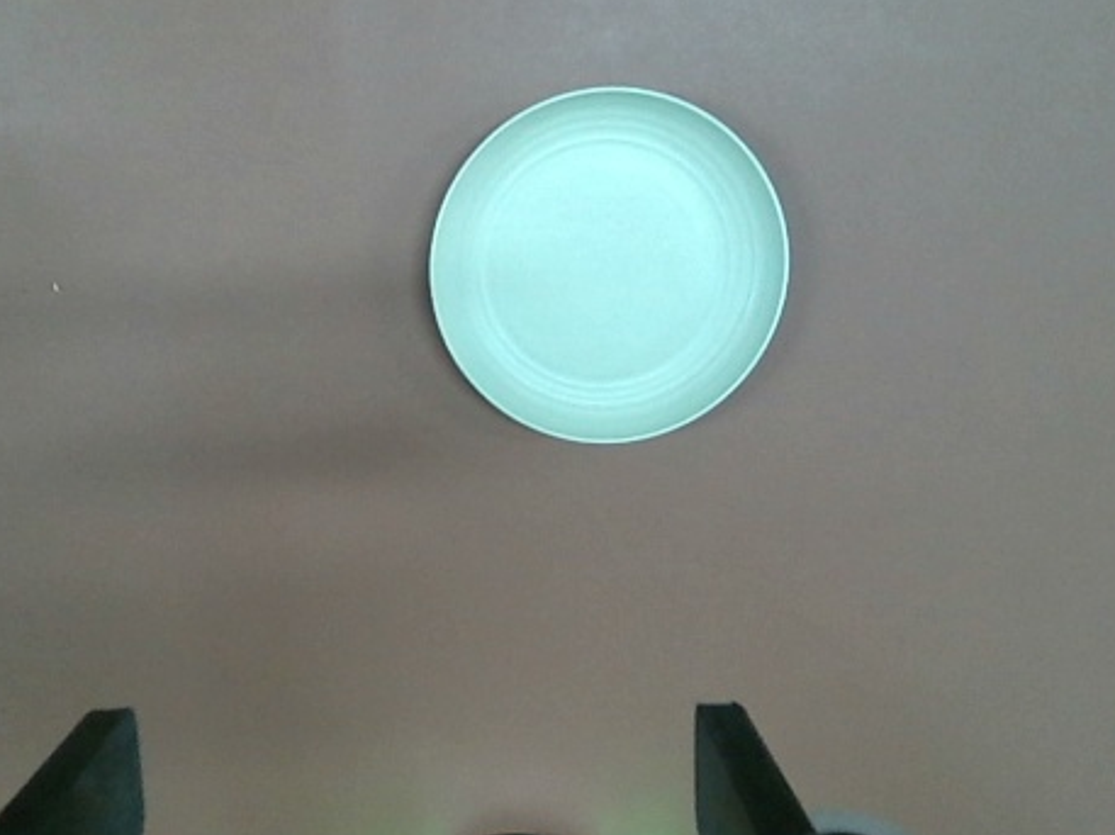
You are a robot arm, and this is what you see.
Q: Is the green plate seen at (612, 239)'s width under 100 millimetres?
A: No.
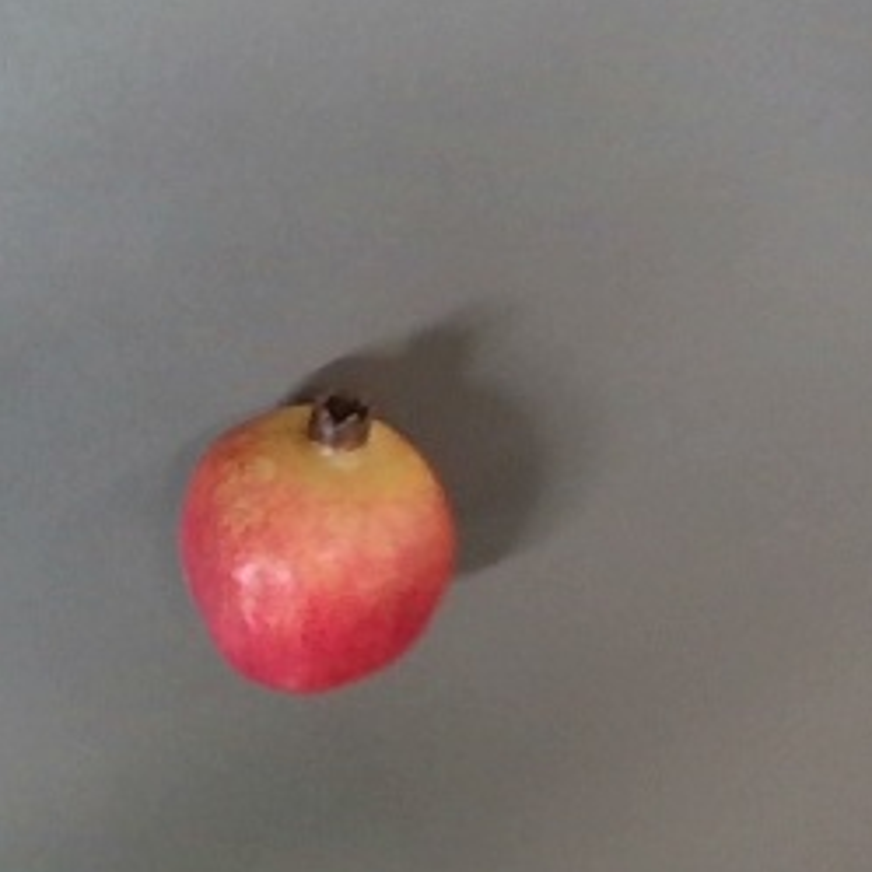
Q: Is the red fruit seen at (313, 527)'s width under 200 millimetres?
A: Yes.
